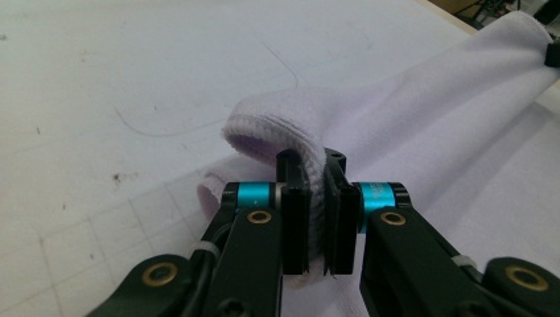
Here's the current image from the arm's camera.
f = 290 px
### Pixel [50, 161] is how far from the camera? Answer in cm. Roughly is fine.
16 centimeters or so.

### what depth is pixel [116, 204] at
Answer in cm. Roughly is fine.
15 centimeters.

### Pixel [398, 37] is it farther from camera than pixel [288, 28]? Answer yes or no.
Yes

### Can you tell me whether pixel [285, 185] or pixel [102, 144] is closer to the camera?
Going with pixel [285, 185].

